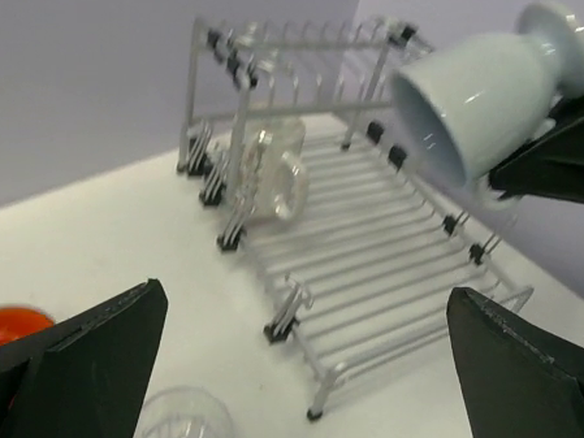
range to the surface at column 89, row 35 = 59.0 centimetres
depth of the surface at column 461, row 352 = 13.4 centimetres
the surface at column 89, row 35 ↔ the surface at column 442, row 294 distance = 54.8 centimetres
depth diff the surface at column 259, row 265 - the surface at column 561, row 386 = 50.8 centimetres
the surface at column 442, row 294 depth (from camera) = 69.6 centimetres
nearest to cam (the surface at column 455, row 330|the surface at column 204, row 270) = the surface at column 455, row 330
the surface at column 455, row 330 to the surface at column 204, row 270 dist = 53.0 centimetres
